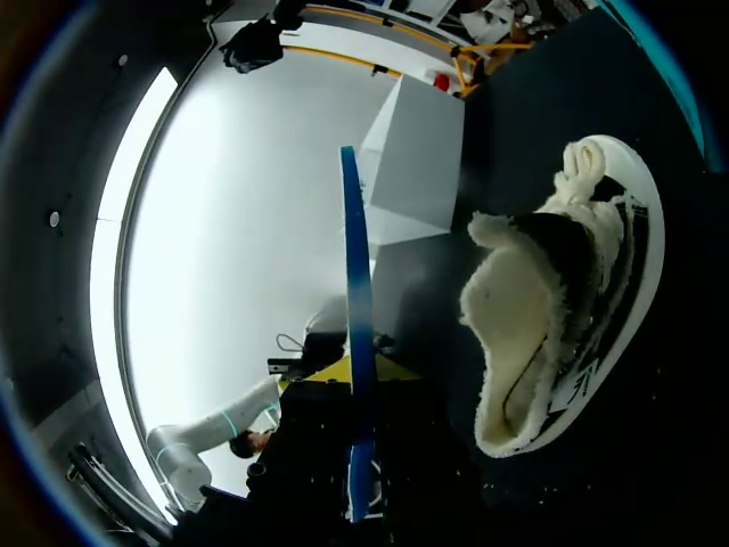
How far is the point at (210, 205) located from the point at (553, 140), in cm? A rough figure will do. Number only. 177
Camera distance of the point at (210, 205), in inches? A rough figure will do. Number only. 54
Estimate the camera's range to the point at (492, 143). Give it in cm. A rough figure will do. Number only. 29
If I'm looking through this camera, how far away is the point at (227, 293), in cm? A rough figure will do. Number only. 144
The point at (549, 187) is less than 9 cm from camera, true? no
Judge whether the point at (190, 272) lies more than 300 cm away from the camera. no
